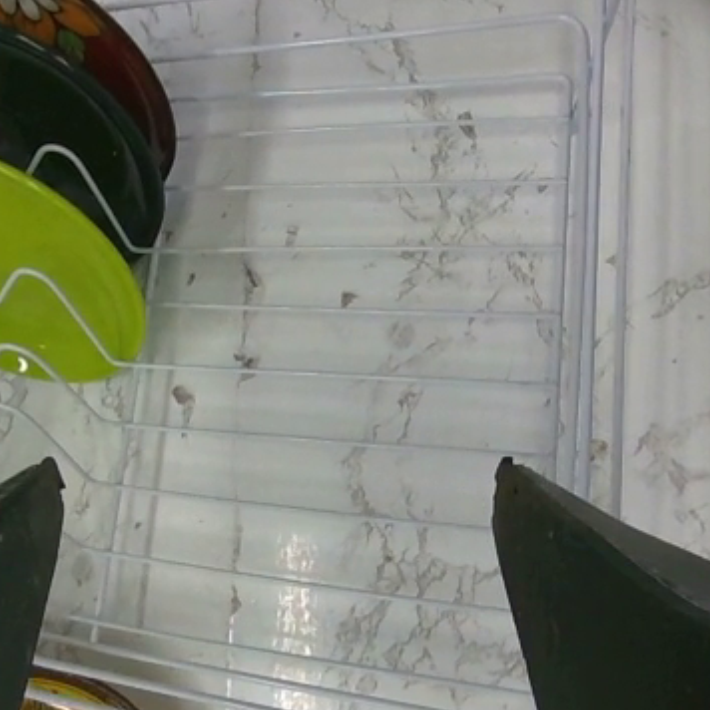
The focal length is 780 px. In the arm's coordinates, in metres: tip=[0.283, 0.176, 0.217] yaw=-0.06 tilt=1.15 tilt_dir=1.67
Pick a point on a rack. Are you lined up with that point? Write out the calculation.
Rack: at (371, 276)
Where the gripper would land, going straight down: (442, 538)
Gap right in the image ≈ -0.024 m
Gap up in the image ≈ 0.122 m
Image right, in the arm's axes = (cos(yaw), sin(yaw)) = (cos(-0.06), sin(-0.06)) = (0.998, -0.060)
Image up, in the arm's axes = (-sin(yaw), cos(yaw)) = (0.060, 0.998)
Move = gap right × image right + gap up × image up = -0.024 × (0.998, -0.060) + 0.122 × (0.060, 0.998) = (-0.017, 0.123) m
New position = tip + move = (0.283, 0.176) + (-0.017, 0.123) = (0.266, 0.299) m
Distance to move = √((-0.017)² + 0.123²) = 0.124 m
Lined up (within 0.02 m)? 0.124 ≥ 0.02, so no
